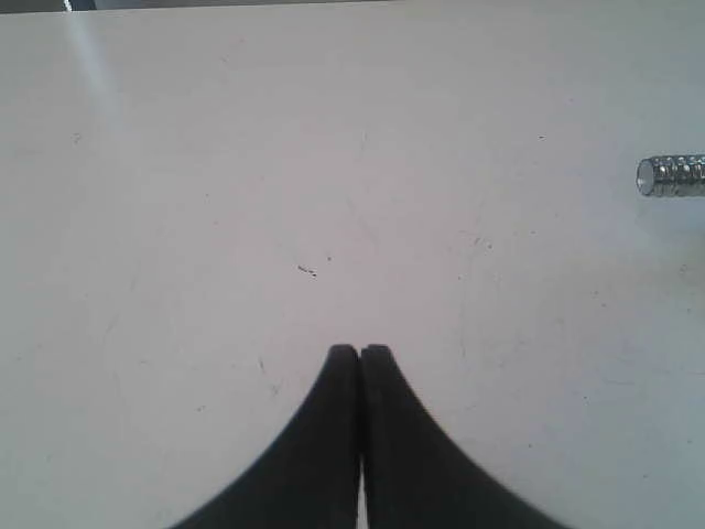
The depth of the spot at pixel (354, 77) exceeds that of the spot at pixel (637, 376) by 23.9 cm.
The spot at pixel (22, 132) is at a depth of 45.4 cm.
The actual distance between the spot at pixel (637, 376) and the spot at pixel (562, 291) is close to 5.9 cm.
Of the spot at pixel (562, 291) and the spot at pixel (418, 442), the more distant from the viewpoint is the spot at pixel (562, 291).
The range from the camera to the spot at pixel (396, 227) is 35.4 cm.
The camera is separated from the spot at pixel (42, 244) by 35.3 cm.
